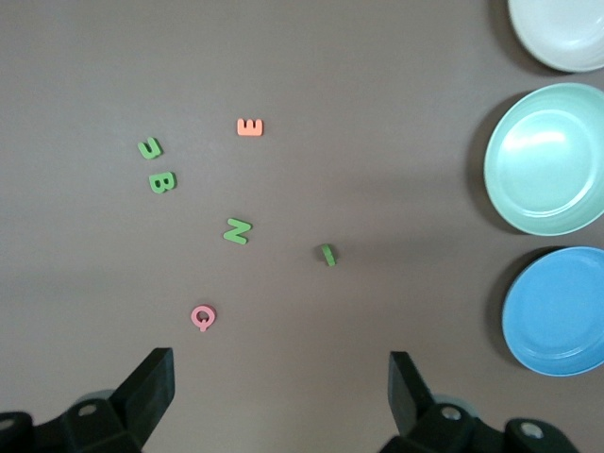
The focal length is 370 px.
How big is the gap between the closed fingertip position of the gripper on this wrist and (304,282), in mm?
356

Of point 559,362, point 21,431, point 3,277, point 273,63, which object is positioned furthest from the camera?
point 559,362

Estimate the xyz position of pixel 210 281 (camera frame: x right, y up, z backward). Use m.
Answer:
(-0.132, -0.072, -0.514)

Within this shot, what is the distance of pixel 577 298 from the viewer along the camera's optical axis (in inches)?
21.00

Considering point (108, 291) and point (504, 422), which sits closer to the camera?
point (108, 291)

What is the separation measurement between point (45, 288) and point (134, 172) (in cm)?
20.9

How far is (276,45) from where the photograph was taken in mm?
462

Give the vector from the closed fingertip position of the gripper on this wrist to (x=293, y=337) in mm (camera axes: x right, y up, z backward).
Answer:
(-7, -94, -370)

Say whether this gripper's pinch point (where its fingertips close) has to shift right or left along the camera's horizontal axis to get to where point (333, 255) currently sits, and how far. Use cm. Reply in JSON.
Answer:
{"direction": "right", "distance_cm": 5.1}

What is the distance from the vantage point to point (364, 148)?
1.608ft

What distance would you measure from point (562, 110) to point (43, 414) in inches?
33.52

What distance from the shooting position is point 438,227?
1.685ft

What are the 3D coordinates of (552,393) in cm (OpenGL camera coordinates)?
(38.8, -25.5, -56.8)

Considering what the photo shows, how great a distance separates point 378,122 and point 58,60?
1.361 feet

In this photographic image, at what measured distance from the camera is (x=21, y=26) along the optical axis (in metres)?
0.45

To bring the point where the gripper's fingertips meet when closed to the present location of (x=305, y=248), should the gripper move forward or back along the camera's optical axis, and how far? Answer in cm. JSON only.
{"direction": "forward", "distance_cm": 34.7}

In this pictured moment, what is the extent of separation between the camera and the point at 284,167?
0.49 m

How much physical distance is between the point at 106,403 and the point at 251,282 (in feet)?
1.34

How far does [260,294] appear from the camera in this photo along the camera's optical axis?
0.52 meters

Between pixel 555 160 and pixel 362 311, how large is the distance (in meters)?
0.34

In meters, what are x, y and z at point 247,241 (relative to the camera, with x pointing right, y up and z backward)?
(-0.079, -0.015, -0.504)

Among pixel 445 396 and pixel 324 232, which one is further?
pixel 445 396

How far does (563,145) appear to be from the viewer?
49.5 cm

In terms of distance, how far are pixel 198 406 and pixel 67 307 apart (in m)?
0.24

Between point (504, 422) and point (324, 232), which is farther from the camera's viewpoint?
point (504, 422)

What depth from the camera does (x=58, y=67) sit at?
456 mm

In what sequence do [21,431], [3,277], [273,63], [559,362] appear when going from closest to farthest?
[21,431] < [273,63] < [3,277] < [559,362]
